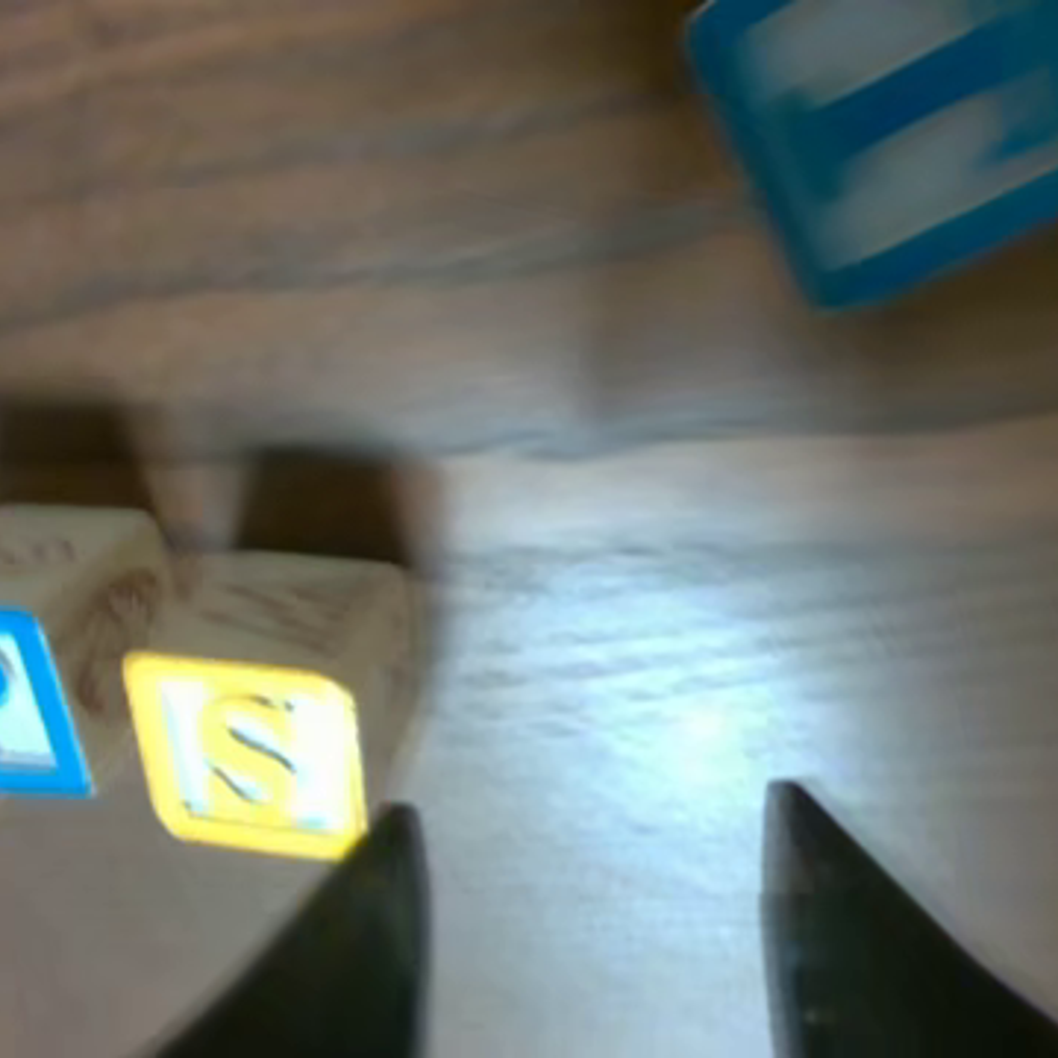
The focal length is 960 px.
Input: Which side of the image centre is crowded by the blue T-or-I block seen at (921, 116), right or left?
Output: Right
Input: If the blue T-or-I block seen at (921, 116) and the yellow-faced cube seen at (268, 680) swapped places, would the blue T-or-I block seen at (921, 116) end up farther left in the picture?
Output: Yes
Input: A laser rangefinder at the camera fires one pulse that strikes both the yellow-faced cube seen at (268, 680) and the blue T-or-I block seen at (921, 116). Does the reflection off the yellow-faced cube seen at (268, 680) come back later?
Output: Yes
